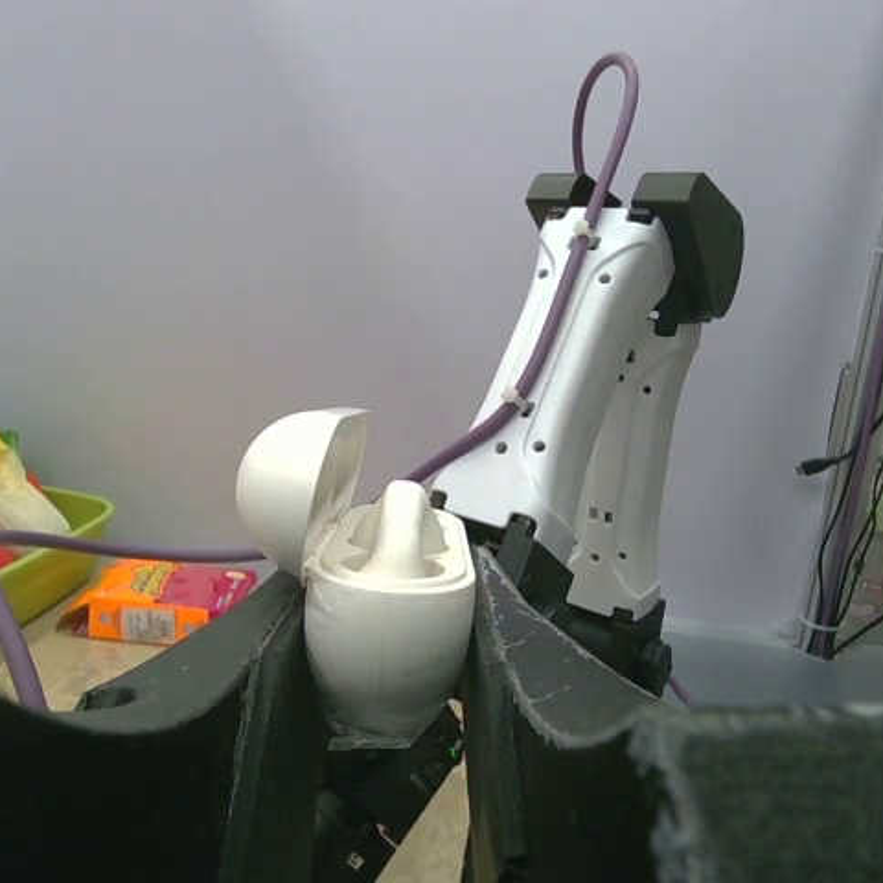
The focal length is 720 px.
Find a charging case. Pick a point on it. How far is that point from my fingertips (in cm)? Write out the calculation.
Where the fingertips would meet: pixel (397, 565), depth ≈ 14.8 cm
Charging case: pixel (385, 565), depth ≈ 10.9 cm
Ahead = object depth - fingertip depth = 10.9 - 14.8 = -3.9 cm
Right of the fingertips ≈ 0.0 cm
Down from the fingertips ≈ -0.6 cm
Straight-line distance = sqrt(ahead^2 + right^2 + down^2) = sqrt((-3.9)^2 + 0.0^2 + (-0.6)^2) = 3.9 cm
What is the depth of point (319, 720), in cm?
11.1
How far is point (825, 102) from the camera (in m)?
0.671
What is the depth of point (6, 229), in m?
0.835
